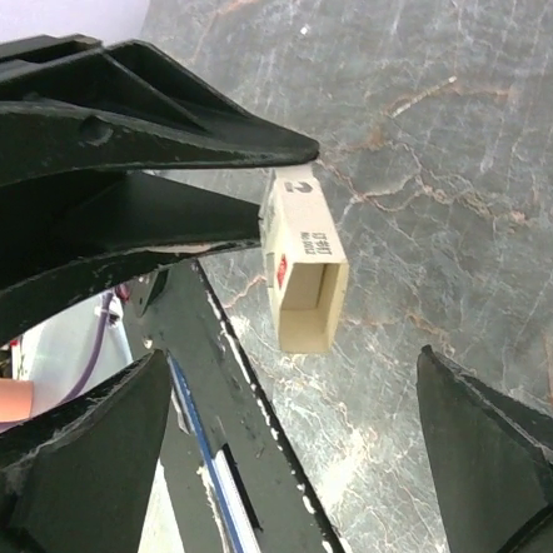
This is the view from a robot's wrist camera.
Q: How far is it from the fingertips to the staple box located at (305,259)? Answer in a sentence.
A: The fingertips are 3.0 centimeters from the staple box.
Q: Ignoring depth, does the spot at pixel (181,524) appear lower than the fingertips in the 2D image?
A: Yes.
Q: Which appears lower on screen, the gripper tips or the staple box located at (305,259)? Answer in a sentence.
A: The gripper tips are lower in the photo.
